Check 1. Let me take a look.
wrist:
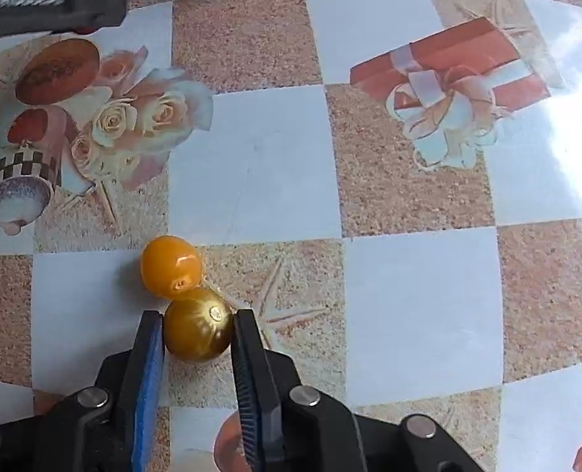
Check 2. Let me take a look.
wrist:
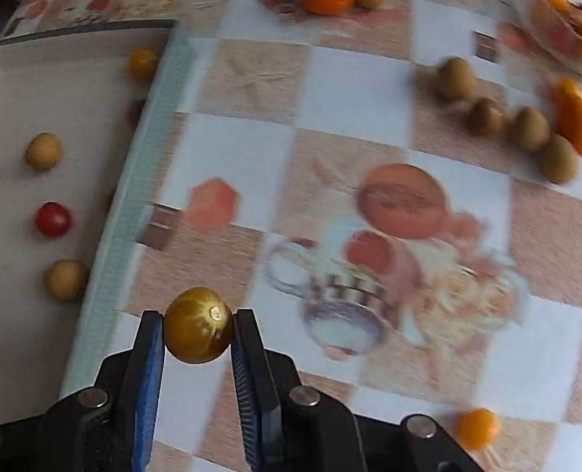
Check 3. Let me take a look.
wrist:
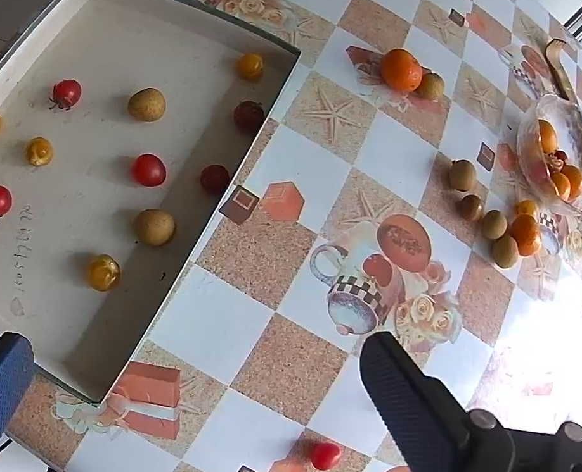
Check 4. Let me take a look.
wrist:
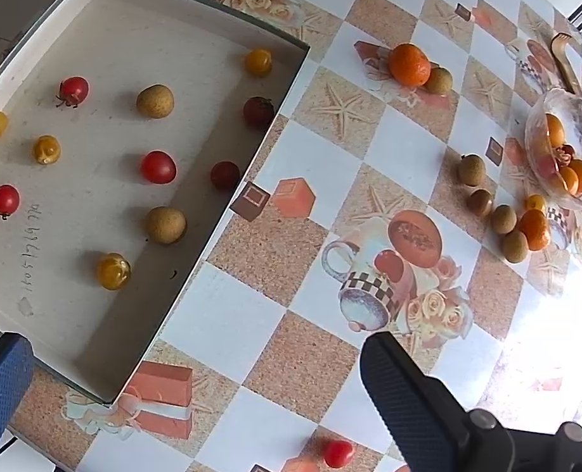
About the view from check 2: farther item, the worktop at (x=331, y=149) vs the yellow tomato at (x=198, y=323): The worktop
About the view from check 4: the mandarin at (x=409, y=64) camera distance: 301 millimeters
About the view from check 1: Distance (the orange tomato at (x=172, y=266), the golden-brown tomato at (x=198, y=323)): 23 millimeters
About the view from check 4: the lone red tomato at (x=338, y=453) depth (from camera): 247 millimeters
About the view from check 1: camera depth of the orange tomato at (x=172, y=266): 127 millimeters
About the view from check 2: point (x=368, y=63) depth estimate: 227 millimeters
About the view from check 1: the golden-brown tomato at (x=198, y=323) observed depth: 117 millimeters
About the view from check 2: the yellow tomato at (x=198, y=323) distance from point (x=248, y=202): 110 millimeters
